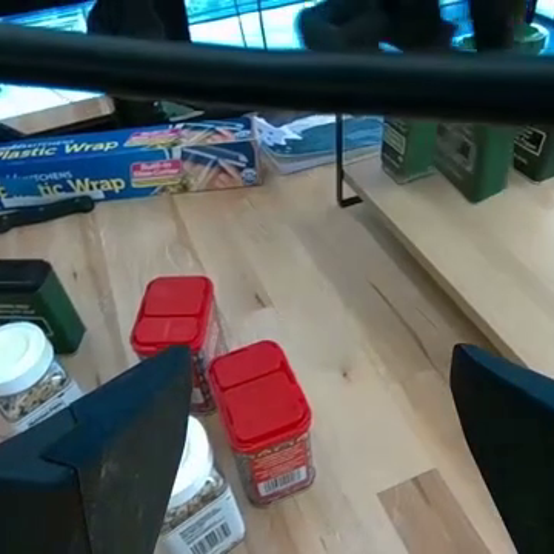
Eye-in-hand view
> With 12 o'clock as straight ahead, which is closer to the direction of the white-lidded jar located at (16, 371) for a viewer at the camera looking where it looks: 3 o'clock or 9 o'clock?
A: 9 o'clock
B: 3 o'clock
A: 9 o'clock
> If you ran np.flipud on the photo, which side would the white-lidded jar appear on, right or left?
A: left
B: right
A: left
